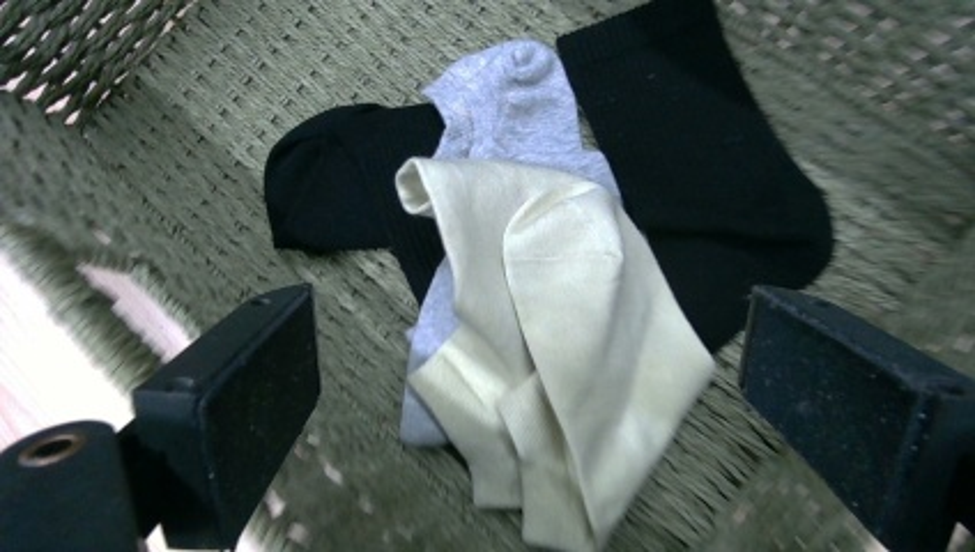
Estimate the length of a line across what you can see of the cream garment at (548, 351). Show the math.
True span ~ 14.2 cm
Edges: (442, 161), (631, 498)
Span in the image = sqrt((631 - 442)**2 + (498 - 161)**2) = 386 px
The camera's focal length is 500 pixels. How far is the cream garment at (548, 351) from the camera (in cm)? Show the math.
Depth = focal length * true span / span in the image = 500 * 14.2 / 386 = 18.4 cm
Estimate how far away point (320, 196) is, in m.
0.239
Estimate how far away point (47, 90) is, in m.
0.252
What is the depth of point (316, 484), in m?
0.145
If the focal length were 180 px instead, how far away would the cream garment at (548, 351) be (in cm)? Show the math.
Depth = focal length * true span / span in the image = 180 * 14.2 / 386 = 6.6 cm
